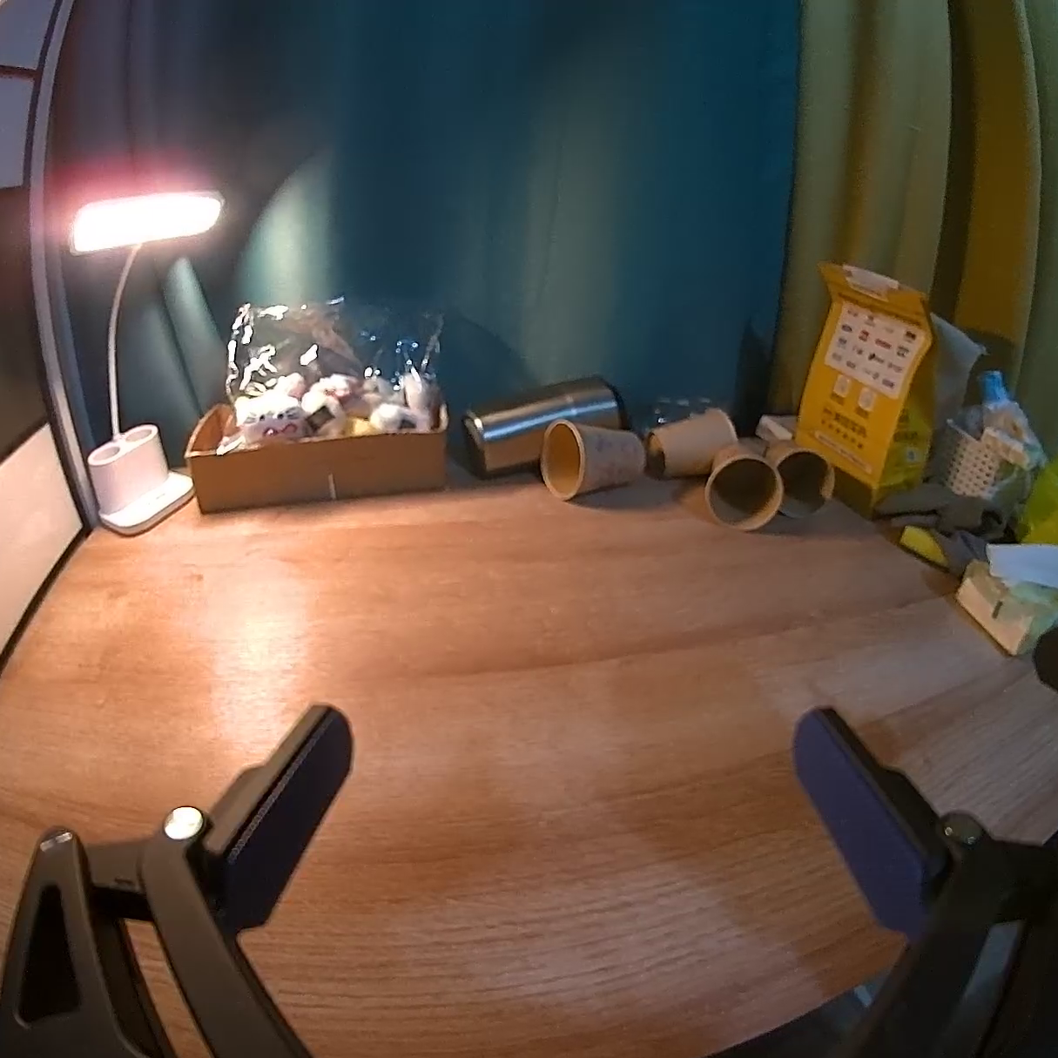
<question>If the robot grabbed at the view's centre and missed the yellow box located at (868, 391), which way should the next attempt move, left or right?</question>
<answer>right</answer>
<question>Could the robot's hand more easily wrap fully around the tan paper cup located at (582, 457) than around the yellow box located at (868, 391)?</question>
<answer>yes</answer>
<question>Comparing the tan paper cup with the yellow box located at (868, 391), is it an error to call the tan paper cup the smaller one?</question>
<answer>no</answer>
